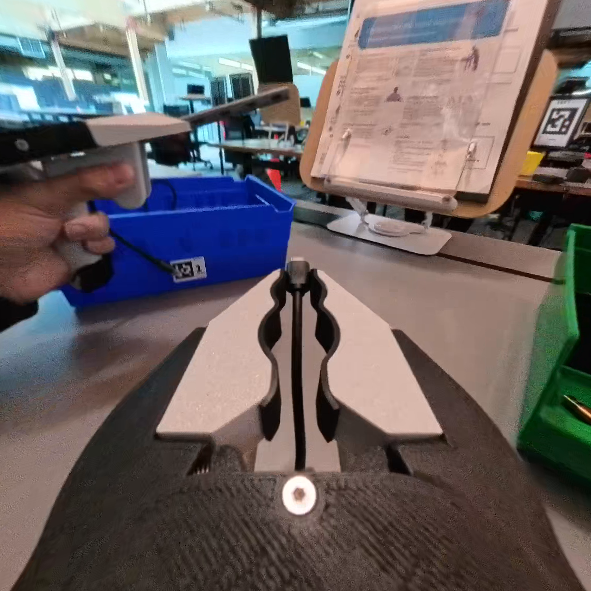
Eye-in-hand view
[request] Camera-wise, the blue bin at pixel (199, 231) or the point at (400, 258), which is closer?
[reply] The blue bin at pixel (199, 231)
